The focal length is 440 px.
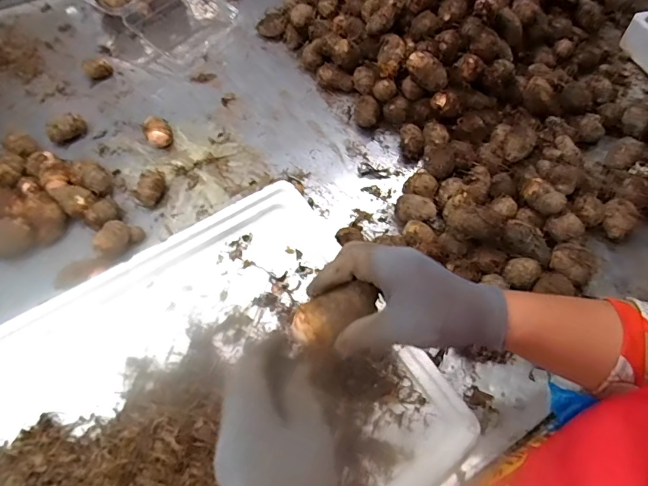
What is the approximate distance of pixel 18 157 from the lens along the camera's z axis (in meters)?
0.623

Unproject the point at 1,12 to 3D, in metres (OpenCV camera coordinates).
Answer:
(-0.588, -0.425, 0.811)

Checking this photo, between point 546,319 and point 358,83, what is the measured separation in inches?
19.26

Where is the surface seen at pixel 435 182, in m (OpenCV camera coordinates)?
(0.152, -0.083, 0.582)

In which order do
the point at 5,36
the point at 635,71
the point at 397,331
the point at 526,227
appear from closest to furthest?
the point at 397,331 → the point at 526,227 → the point at 635,71 → the point at 5,36

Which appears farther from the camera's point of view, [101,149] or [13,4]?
[13,4]

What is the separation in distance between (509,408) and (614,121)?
17.87 inches

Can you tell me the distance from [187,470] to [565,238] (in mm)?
481

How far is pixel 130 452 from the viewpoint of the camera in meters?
0.429

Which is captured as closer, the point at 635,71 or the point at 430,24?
the point at 430,24

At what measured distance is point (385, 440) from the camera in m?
0.453

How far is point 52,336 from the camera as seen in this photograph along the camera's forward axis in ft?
1.661

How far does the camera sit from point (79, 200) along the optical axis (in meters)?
0.585

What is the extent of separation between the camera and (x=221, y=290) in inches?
21.13

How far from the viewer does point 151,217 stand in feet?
2.005

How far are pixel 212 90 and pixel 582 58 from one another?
0.612 m

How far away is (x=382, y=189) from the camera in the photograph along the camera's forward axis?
2.063 feet

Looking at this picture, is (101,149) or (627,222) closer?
(627,222)

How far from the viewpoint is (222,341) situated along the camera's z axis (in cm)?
50.4

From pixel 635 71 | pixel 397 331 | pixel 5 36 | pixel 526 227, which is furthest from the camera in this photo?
pixel 5 36

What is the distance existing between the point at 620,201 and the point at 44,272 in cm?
75.1

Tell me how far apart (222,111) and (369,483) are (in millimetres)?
551

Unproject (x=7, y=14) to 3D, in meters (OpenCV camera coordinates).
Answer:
(-0.576, -0.420, 0.809)
